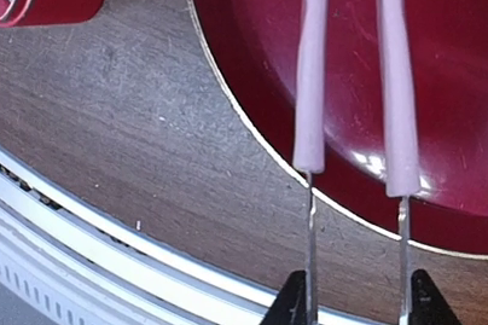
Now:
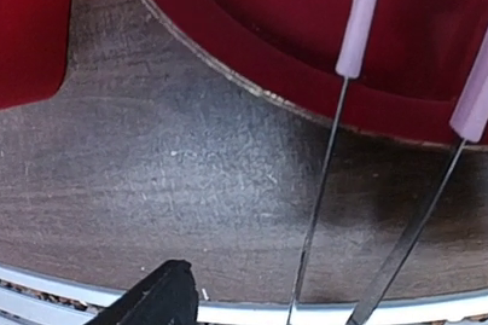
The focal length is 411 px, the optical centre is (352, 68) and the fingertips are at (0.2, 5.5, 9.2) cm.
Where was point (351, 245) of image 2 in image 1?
[264, 240]
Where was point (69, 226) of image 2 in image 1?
[48, 126]
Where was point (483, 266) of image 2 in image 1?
[348, 296]
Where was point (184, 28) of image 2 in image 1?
[206, 37]
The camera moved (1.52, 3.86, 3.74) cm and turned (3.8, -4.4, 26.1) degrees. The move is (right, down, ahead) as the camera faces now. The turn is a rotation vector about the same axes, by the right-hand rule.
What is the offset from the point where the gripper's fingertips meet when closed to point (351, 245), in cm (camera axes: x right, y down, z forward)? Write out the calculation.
In image 1: (264, 240)
Lens distortion: too large to triangulate
Depth by eye: about 15.0 cm
Right of the camera: about 0.0 cm
Down from the camera: about 6.9 cm
Offset = (right, down, depth) - fingertips = (0.0, 6.9, 15.0) - (0.2, 5.5, 9.2) = (-0.2, 1.4, 5.8) cm
Between the fingers? no
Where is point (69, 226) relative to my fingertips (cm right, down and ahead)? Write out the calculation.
In image 1: (48, 126)
Lens distortion: too large to triangulate
Depth by eye: about 16.3 cm
Right of the camera: about -14.4 cm
Down from the camera: about 8.0 cm
Offset = (right, down, depth) - fingertips = (-14.4, 8.0, 16.3) - (0.2, 5.5, 9.2) = (-14.6, 2.5, 7.1) cm
Between the fingers? no
